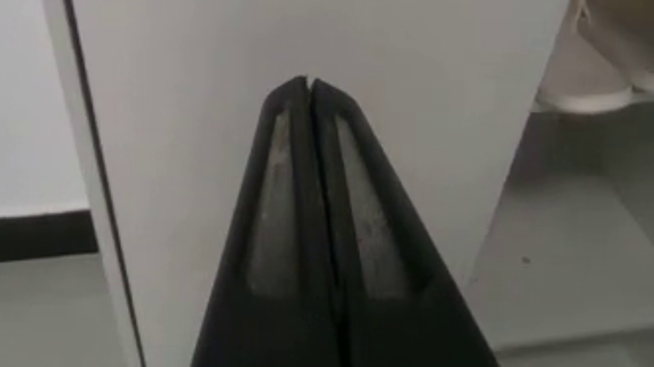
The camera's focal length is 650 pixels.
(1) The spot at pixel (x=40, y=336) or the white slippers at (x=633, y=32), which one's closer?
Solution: The white slippers at (x=633, y=32)
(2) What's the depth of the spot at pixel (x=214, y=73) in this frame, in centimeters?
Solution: 35.9 centimeters
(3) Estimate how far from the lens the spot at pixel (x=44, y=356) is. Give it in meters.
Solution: 0.723 meters
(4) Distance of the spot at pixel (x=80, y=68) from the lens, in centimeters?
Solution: 33.2 centimeters
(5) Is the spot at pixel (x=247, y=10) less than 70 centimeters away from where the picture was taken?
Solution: Yes
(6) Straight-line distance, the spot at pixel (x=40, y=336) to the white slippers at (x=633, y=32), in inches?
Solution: 27.2 inches
